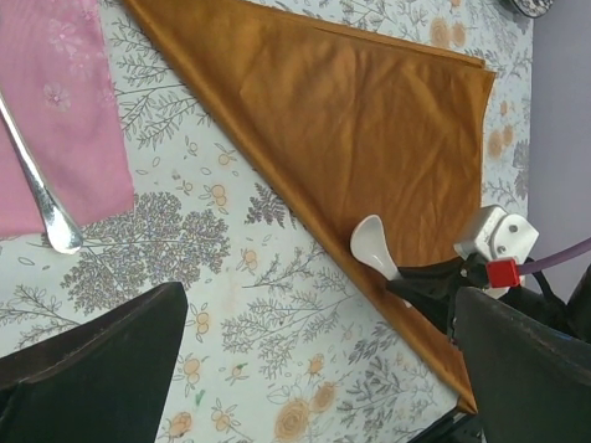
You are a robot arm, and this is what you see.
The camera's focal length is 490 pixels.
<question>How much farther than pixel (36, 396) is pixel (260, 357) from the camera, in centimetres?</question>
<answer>33.2 cm</answer>
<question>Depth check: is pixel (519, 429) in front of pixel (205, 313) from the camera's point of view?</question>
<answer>yes</answer>
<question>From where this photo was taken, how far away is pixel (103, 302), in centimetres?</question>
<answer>31.9 cm</answer>
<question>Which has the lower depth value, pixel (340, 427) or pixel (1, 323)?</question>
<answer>pixel (1, 323)</answer>
